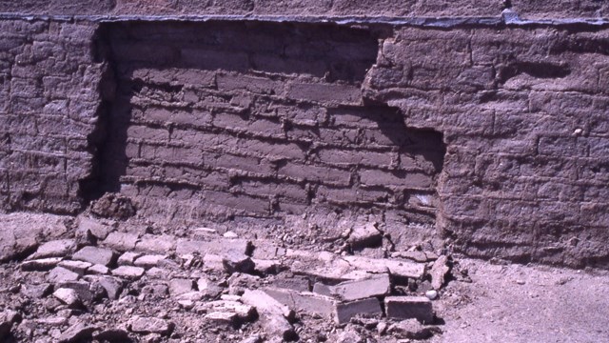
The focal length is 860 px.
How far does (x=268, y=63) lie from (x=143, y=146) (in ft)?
3.37

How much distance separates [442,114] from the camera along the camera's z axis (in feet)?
16.1

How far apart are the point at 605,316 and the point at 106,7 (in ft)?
11.4

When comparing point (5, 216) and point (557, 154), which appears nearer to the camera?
point (557, 154)

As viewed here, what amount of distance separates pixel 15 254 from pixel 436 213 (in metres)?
2.61

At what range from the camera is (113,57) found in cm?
558

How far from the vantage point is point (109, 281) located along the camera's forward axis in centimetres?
488

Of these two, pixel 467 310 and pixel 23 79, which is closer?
pixel 467 310

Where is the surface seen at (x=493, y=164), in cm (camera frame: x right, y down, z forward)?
(107, -4, 491)

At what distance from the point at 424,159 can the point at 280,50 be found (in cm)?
109

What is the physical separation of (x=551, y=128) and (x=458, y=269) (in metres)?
0.96

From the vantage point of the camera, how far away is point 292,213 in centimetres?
541

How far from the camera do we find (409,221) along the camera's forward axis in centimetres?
523

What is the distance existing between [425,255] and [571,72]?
132cm

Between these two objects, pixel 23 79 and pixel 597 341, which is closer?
pixel 597 341

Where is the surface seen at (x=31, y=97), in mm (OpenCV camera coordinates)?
(-1788, -484, 5656)

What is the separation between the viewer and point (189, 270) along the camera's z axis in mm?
5074

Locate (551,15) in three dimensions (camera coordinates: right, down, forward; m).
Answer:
(1.35, -0.85, 4.71)

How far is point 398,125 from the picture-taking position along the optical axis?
512 centimetres

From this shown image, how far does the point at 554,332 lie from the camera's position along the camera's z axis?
14.5 feet

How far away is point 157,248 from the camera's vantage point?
5305mm
